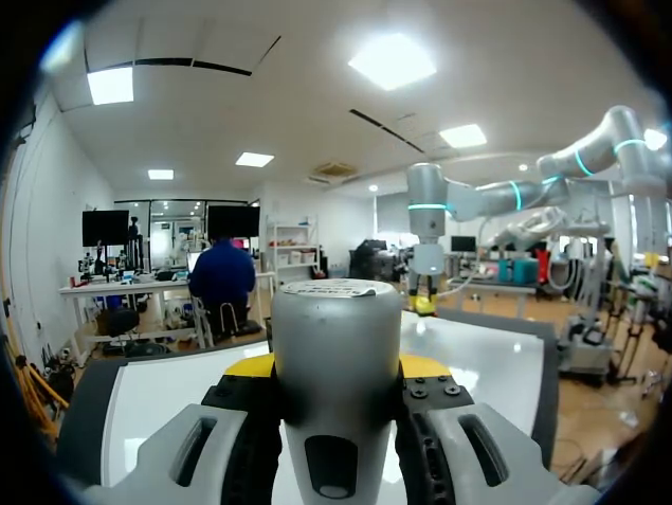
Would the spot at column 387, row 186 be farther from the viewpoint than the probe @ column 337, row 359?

yep

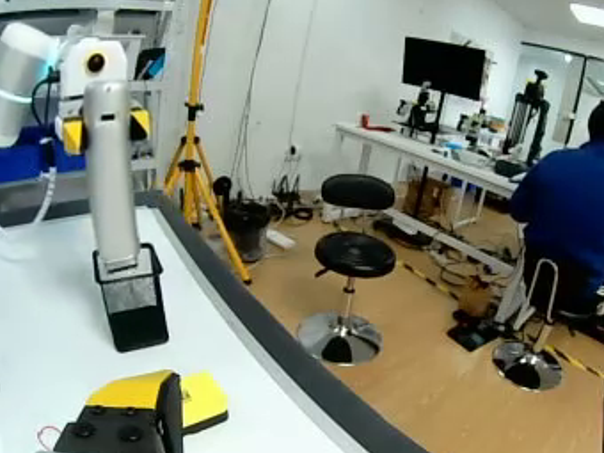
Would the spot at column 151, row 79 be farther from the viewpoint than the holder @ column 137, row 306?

yep

